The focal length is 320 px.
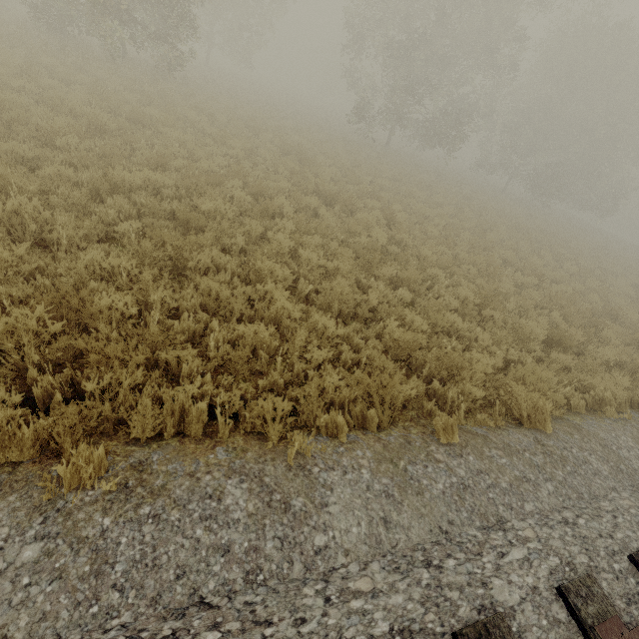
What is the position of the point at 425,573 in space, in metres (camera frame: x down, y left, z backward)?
(2.04, -0.85, -2.56)

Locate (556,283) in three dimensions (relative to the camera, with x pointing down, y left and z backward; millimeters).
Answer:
(-1485, -9666, -13023)

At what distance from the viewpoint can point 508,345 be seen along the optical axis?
22.3 feet

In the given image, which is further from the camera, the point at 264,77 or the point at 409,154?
the point at 264,77

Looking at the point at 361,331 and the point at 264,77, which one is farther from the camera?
the point at 264,77

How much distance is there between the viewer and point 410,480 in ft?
10.8

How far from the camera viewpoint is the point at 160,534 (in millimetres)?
2273

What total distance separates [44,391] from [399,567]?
11.8 feet

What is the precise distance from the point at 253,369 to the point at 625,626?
14.0 feet

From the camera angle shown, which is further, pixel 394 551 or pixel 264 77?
pixel 264 77

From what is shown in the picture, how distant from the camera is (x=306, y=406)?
3.89 m

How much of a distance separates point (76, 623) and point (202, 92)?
25.9 m

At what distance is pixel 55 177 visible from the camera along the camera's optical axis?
5945mm

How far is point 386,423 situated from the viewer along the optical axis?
164 inches

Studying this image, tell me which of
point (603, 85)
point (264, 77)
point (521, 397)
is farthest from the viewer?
point (264, 77)

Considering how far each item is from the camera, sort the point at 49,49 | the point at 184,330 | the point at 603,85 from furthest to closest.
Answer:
the point at 603,85, the point at 49,49, the point at 184,330

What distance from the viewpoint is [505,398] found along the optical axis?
4.99m

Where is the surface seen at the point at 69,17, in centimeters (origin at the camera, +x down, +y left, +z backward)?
(-1520, 1259, -1608)

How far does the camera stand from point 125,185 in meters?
6.59

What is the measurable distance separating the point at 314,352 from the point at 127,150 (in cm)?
839
